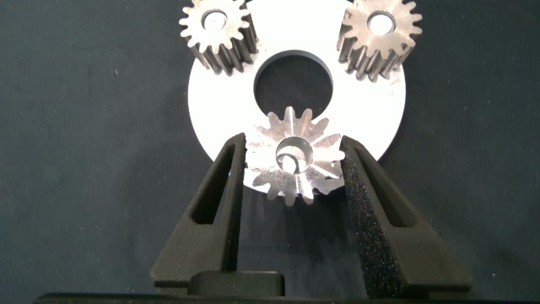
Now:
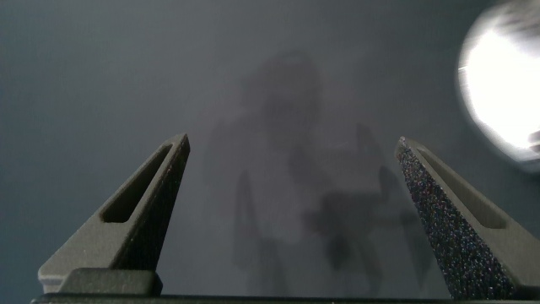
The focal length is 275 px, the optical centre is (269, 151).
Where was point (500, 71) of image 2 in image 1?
[222, 108]
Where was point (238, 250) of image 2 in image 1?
out of view
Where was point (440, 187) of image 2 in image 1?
on the gripper
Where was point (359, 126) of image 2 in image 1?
[118, 201]
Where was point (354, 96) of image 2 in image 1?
[105, 172]
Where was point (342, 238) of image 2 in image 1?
out of view
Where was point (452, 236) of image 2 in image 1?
on the gripper
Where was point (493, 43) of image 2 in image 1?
[209, 84]
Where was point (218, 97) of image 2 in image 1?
out of view
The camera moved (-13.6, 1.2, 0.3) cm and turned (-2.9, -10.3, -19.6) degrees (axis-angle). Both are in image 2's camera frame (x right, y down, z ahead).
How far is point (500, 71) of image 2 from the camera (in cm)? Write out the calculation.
In image 1: (222, 108)
Lens distortion: small
Corrected for the turn = (222, 108) rotated by (2.9, 10.3, 19.6) degrees = (290, 89)
Disparity in x = 290 - 500 = -210 px
Pixels from centre = 290 - 269 = 21 px
Depth = (focal length * move right - pixels from centre * move ahead) / disparity = (275 * (-13.6) - 21 * 0.3) / (-210) = (-3740 - 6.3) / (-210) = -3746.3 / (-210) = 17.8 cm
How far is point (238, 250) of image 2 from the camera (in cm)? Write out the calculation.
In image 1: out of view, so can't triangulate
Estimated depth: about 20.0 cm
